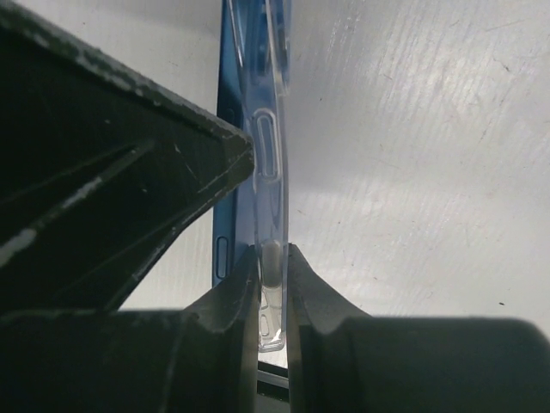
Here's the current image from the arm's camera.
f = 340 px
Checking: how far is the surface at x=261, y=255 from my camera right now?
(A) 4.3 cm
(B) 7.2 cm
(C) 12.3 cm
C
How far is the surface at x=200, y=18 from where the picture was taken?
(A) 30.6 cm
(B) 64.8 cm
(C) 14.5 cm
C
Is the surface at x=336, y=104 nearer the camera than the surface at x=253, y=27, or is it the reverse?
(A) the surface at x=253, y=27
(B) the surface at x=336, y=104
A
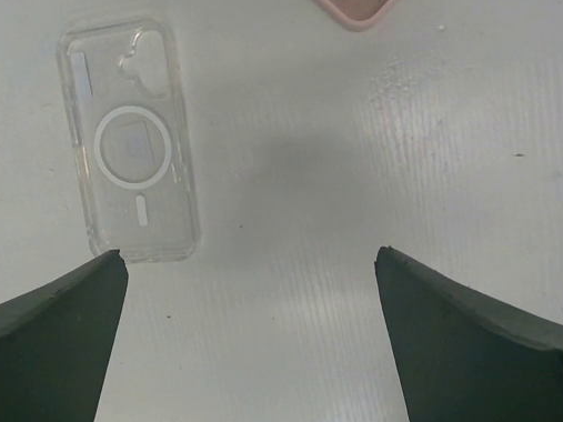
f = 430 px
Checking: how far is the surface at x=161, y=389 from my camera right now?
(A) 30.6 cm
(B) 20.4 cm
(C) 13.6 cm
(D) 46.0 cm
A
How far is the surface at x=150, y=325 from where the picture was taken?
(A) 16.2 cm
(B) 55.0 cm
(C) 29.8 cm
C
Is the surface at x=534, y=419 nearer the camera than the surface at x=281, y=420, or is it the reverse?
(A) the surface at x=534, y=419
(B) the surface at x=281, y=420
A
